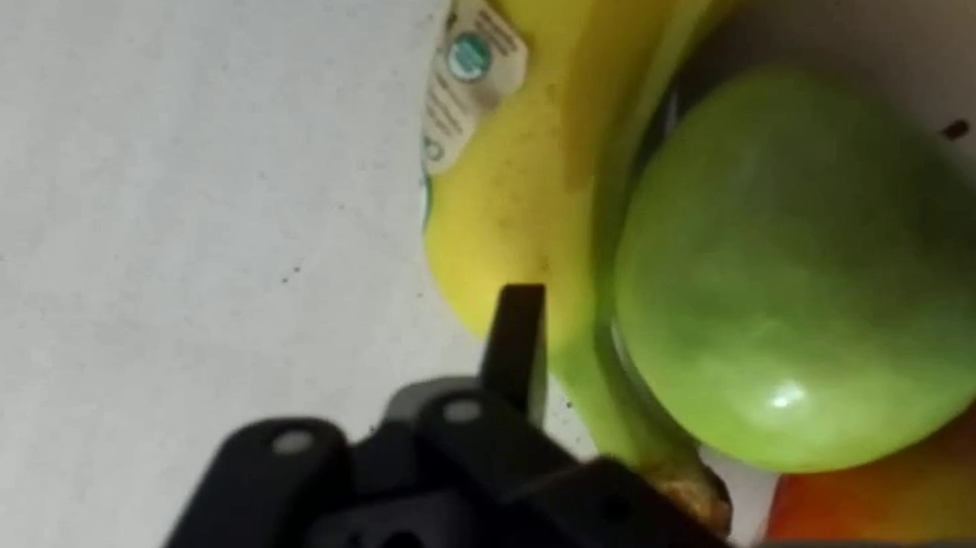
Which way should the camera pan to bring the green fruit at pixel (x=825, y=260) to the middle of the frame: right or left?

right

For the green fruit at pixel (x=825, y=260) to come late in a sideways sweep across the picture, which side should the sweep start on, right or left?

left

